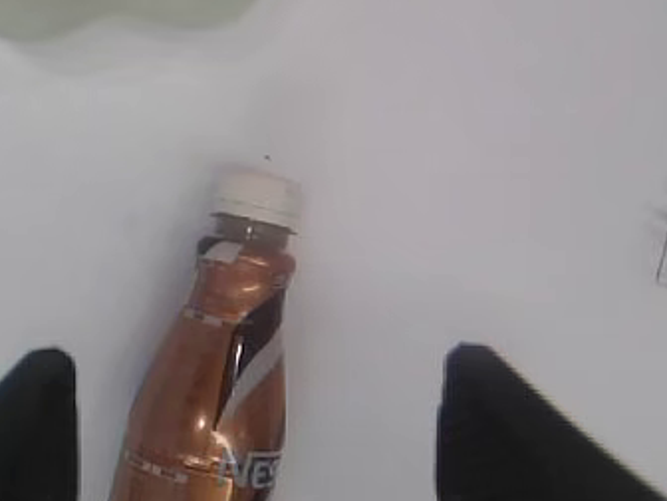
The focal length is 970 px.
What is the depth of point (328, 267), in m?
0.40
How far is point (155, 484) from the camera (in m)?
0.34
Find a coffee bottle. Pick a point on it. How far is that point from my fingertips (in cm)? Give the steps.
Where the fingertips would meet: pixel (257, 418), depth ≈ 12.0 cm
Coffee bottle: pixel (199, 470), depth ≈ 33.3 cm
Forward = object depth - fingertip depth = 33.3 - 12.0 = 21.3 cm
Right of the fingertips ≈ -1.6 cm
Down from the fingertips ≈ 7.3 cm
Straight-line distance = √(forward² + right² + down²) = √(21.3² + (-1.6)² + 7.3²) = 22.6 cm
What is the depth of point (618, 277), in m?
0.41
